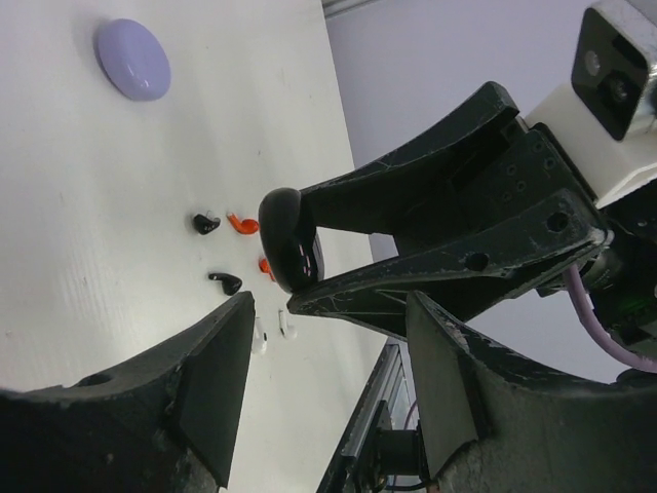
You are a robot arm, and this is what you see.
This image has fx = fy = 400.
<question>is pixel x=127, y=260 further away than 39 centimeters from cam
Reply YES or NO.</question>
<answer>NO.</answer>
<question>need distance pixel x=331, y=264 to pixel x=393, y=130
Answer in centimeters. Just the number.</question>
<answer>38.0</answer>
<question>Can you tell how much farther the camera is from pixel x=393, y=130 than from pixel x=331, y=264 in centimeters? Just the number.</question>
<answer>24.6</answer>
